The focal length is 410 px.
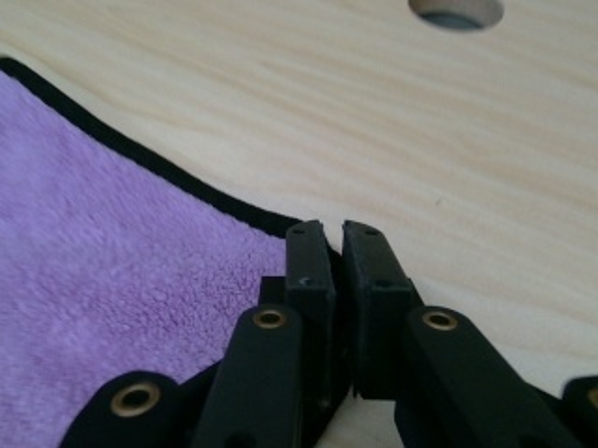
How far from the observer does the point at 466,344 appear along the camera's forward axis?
0.213 ft

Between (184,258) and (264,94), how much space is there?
8.8 cm

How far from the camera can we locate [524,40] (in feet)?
0.665

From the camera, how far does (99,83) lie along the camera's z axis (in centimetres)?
18.6

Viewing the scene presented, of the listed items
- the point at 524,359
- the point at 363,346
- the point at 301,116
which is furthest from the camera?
the point at 301,116

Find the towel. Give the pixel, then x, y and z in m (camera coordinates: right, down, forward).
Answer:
[36, 280], at (-0.085, 0.018, 0.129)

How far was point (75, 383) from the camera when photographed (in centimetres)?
10.0

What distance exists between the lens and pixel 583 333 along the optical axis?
0.407 feet

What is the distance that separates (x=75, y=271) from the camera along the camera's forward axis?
13.0cm

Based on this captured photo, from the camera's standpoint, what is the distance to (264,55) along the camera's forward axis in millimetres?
197

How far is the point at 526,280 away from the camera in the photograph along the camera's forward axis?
13.3 centimetres

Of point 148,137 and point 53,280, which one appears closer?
point 53,280

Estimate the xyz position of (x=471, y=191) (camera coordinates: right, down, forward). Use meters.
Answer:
(0.064, -0.012, 0.152)

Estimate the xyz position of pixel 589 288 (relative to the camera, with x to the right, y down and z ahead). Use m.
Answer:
(0.094, 0.021, 0.132)

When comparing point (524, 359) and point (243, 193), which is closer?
point (524, 359)

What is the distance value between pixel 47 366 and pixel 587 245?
0.176 meters

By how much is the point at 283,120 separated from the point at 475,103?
84 millimetres
